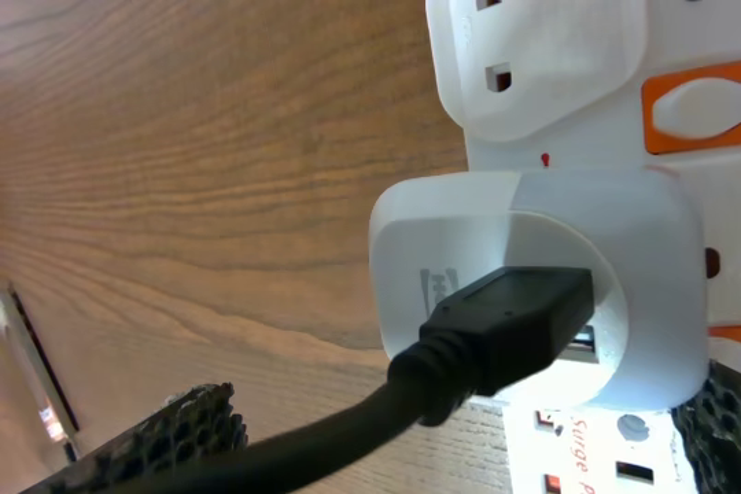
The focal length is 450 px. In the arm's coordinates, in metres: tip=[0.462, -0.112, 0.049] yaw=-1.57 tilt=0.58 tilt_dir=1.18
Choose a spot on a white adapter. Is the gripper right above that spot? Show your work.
White adapter: at (579, 244)
Going straight down, the gripper lands at: (529, 319)
Offset right in the picture ≈ 0.028 m
Offset up in the picture ≈ 0.040 m
Picture right, in the arm's axes = (cos(yaw), sin(yaw)) = (cos(-1.57), sin(-1.57)) = (0.001, -1.000)
Picture up, in the arm's axes = (-sin(yaw), cos(yaw)) = (1.000, 0.001)
Move = offset right × picture right + offset up × picture up = 0.028 × (0.001, -1.000) + 0.040 × (1.000, 0.001) = (0.040, -0.028) m
Target = tip + move = (0.462, -0.112) + (0.040, -0.028) = (0.502, -0.140) m
Length of the move = √(0.040² + (-0.028)²) = 0.049 m
Lined up (within 0.02 m)? 0.049 ≥ 0.02, so no
